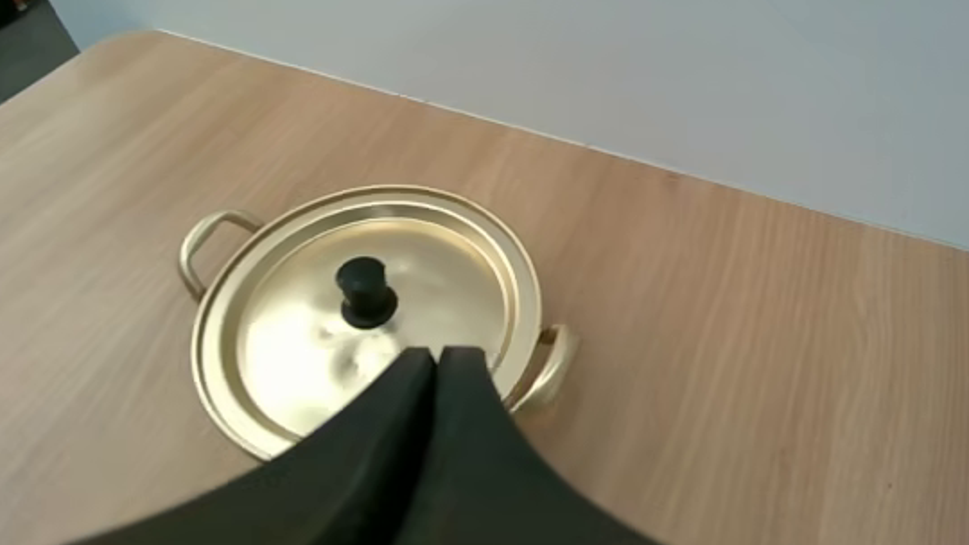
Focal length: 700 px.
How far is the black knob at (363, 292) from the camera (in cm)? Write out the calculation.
Actual span ≈ 3.5 cm
Endpoints: (351, 261), (377, 326)
Span in the image = √((377 − 351)² + (326 − 261)²) = 70 px
Depth = focal length × actual span / span in the image = 700 × 3.5 / 70 = 35.0 cm
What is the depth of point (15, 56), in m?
1.858
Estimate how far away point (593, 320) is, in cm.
42.6
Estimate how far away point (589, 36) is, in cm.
47.1
